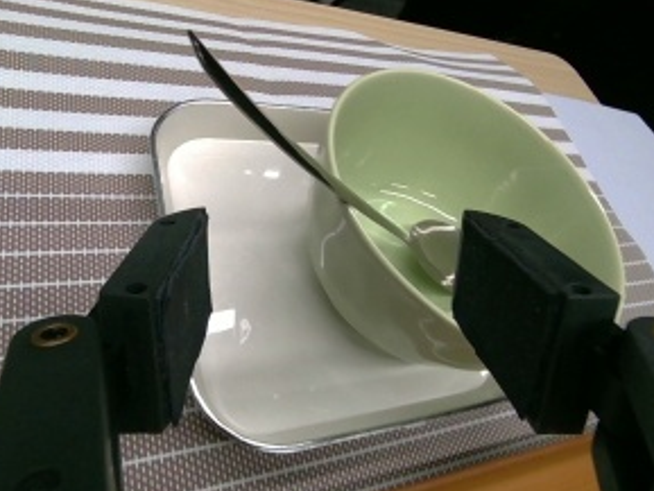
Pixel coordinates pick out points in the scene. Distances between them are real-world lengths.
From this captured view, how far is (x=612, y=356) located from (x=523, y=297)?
0.048ft

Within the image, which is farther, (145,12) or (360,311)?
(145,12)

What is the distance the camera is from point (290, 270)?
0.668ft

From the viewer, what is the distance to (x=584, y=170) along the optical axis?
34.6 cm

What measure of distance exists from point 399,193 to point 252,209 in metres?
0.068

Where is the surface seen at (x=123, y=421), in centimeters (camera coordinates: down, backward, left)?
(2.8, -7.6, 3.3)

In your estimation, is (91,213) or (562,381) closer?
(562,381)

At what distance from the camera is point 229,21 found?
0.307 metres

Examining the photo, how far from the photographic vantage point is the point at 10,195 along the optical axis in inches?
6.90

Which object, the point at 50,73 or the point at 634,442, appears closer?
the point at 634,442

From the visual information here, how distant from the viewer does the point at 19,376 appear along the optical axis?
0.200 ft

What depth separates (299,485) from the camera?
163mm

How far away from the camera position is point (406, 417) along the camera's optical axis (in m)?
0.175

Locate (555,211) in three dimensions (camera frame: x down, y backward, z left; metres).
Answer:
(-0.014, -0.211, -0.096)

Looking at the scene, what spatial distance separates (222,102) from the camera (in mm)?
219

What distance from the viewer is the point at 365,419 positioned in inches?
6.94

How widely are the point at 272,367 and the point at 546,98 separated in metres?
0.313

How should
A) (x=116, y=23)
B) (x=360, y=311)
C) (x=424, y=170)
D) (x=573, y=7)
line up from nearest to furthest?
(x=360, y=311) → (x=424, y=170) → (x=116, y=23) → (x=573, y=7)

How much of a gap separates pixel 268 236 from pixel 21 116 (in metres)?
0.113

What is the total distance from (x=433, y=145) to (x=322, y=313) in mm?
90

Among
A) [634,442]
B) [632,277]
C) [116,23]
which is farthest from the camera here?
[632,277]

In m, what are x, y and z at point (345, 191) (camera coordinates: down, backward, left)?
(-0.016, -0.145, -0.005)

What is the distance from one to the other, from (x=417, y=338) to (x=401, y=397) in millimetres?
48
